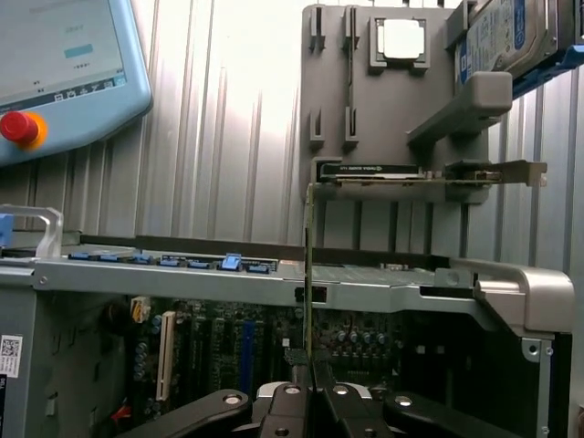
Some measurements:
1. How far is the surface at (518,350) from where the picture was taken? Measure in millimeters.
~237 millimeters
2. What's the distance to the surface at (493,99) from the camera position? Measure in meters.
~0.253 meters
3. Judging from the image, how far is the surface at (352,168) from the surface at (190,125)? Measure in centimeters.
~19.3 centimeters
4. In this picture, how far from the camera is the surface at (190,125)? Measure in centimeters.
~39.6 centimeters
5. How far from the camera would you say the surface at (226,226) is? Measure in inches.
~15.4 inches
